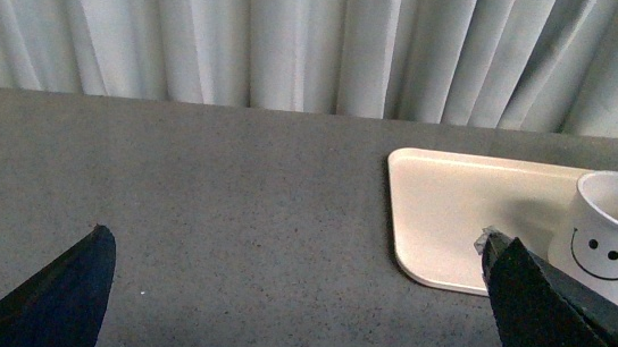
left/right + up/down from the tool axis to the mug
(1) 10.5 in right, then 7.5 in down
(2) 10.5 in left, then 7.5 in up
(3) 10.5 in right, then 7.5 in up
(4) 10.5 in left, then 7.5 in down
1
if the hand moves 6 in straight ahead, does it still fall short of the mug
(1) Yes
(2) No
1
